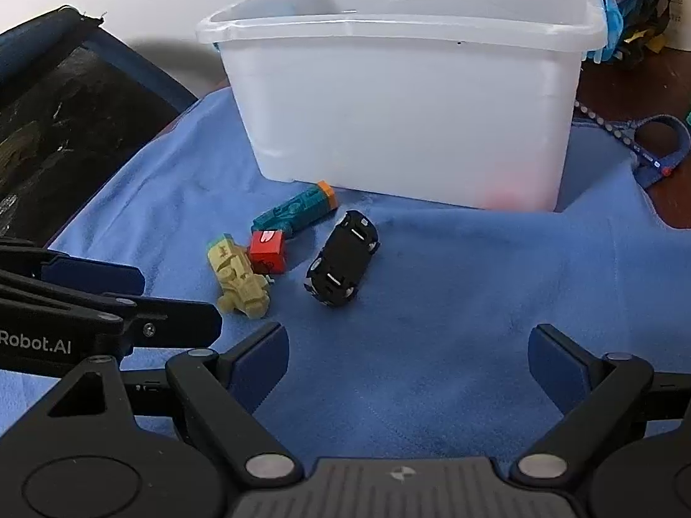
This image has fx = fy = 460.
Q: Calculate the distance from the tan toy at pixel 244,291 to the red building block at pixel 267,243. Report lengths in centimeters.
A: 4.0 centimeters
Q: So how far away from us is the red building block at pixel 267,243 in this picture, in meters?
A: 0.292 meters
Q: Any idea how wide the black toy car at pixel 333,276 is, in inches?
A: 1.2 inches
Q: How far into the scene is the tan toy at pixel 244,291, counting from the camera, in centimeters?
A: 26.4 centimeters
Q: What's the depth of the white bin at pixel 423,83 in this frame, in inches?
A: 10.6 inches
